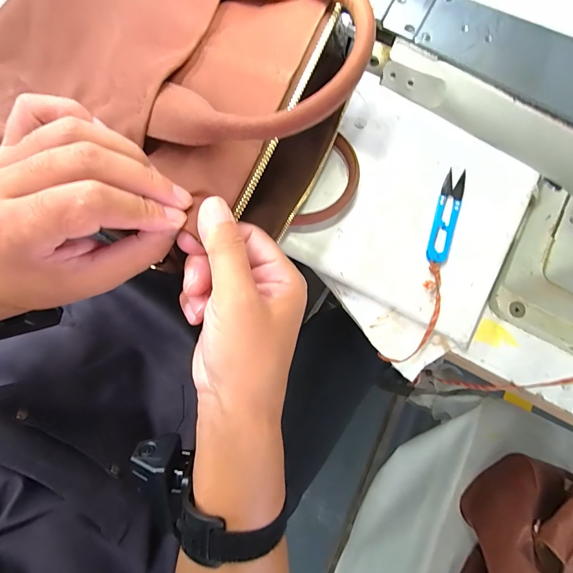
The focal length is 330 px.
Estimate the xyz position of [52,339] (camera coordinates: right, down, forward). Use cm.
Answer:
(-27.0, 6.1, 37.9)

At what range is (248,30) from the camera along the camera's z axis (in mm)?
204

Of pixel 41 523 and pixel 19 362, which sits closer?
pixel 41 523

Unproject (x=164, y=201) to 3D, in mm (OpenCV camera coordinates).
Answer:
(-68, -47, 182)

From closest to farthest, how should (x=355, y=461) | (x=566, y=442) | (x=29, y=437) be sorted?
(x=29, y=437), (x=566, y=442), (x=355, y=461)

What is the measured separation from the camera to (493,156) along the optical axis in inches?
12.70

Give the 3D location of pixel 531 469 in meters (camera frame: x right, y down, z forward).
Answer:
(0.310, 0.230, 0.415)

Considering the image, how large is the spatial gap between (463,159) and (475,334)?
173 mm

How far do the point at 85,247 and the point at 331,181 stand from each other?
0.225m

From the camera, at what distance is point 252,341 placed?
0.178m

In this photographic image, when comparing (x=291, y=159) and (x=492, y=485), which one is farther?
(x=492, y=485)

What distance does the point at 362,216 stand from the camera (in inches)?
12.59

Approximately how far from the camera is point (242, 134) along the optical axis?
0.588 ft

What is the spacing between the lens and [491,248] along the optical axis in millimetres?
312

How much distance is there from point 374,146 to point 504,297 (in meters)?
0.196

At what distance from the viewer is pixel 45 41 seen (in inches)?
8.77

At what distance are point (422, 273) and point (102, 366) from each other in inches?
14.26

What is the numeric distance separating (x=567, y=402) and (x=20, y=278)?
0.441m

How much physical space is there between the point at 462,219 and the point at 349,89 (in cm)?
20.7

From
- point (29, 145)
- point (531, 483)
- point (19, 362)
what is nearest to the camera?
point (29, 145)

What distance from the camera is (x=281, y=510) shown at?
0.713 ft

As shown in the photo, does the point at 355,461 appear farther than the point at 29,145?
Yes

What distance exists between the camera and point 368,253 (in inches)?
12.29
